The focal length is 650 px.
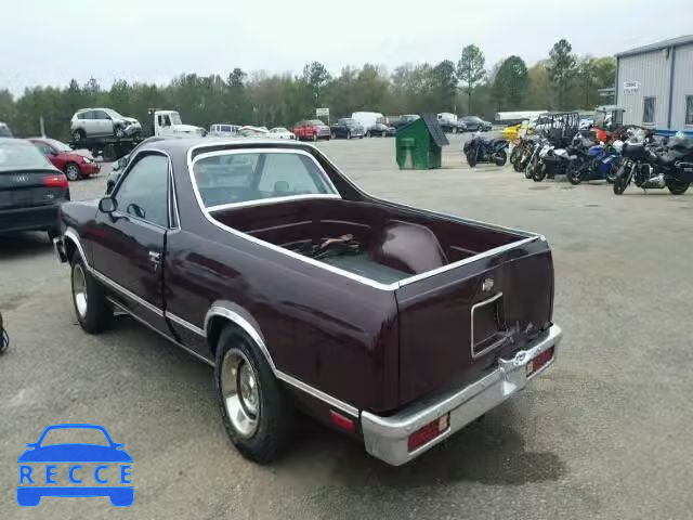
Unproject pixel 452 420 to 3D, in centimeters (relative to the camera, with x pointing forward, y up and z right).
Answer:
(299, -74, 49)

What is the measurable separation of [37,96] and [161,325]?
72.4 metres

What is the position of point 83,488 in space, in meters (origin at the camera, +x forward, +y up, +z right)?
(3.32, -1.17, -1.34)

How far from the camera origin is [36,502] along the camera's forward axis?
3.21 metres

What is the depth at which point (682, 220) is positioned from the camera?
1076 cm

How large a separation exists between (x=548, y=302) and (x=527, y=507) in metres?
1.19

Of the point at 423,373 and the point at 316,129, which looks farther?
the point at 316,129

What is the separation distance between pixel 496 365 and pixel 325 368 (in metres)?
0.94

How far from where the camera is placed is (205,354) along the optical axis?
3863 mm

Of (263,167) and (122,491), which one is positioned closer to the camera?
(122,491)

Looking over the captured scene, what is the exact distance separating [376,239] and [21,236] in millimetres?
8252

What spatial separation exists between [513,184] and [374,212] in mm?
13060

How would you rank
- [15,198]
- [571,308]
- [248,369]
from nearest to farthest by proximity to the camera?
[248,369] < [571,308] < [15,198]

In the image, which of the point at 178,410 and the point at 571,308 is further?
the point at 571,308

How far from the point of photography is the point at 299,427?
3.42m

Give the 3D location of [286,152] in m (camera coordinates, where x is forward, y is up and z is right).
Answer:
(4.96, 0.82, -0.46)

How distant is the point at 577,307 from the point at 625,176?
9.49 metres

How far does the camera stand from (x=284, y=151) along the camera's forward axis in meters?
4.95

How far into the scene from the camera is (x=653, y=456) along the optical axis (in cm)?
348

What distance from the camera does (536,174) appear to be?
17781mm

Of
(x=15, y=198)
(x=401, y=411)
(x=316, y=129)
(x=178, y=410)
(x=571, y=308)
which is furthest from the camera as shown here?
(x=316, y=129)

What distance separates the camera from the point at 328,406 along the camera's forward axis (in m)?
2.92

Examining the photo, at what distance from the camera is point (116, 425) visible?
3.93 metres
